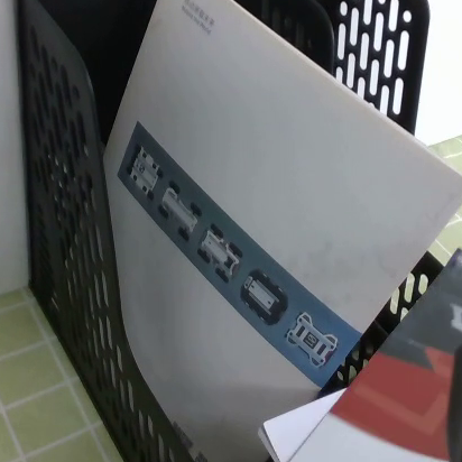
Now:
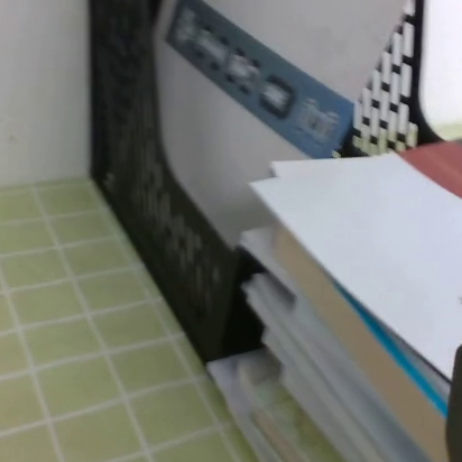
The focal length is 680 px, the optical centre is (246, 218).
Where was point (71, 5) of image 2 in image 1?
out of view
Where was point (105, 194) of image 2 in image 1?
[50, 319]
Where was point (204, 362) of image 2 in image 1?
out of view
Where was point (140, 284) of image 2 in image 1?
[102, 453]
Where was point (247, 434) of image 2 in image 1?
out of view
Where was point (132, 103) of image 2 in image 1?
[83, 265]
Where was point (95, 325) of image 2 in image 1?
out of view
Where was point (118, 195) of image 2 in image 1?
[67, 331]
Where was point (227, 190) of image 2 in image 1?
[202, 376]
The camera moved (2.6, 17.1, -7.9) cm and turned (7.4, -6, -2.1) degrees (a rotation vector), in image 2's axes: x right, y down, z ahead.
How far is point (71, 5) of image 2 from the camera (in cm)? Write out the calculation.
In image 1: out of view, so can't triangulate
Depth by eye ~ 55.5 cm
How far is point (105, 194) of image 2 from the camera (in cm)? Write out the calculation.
In image 1: (50, 319)
Lens distortion: small
With the camera's turn undone = (50, 319) rotated by (-7.4, 6, 2.1) degrees = (116, 401)
Shift in y = 401 - 194 = 207 px
Pixels from centre = 401 - 218 = 183 px
Depth = (focal length * move down - pixels from centre * move ahead) / shift = (680 * 17.1 - 183 * (-7.9)) / 207 = (11628 - (-1445.7)) / 207 = 13073.7 / 207 = 63.2 cm
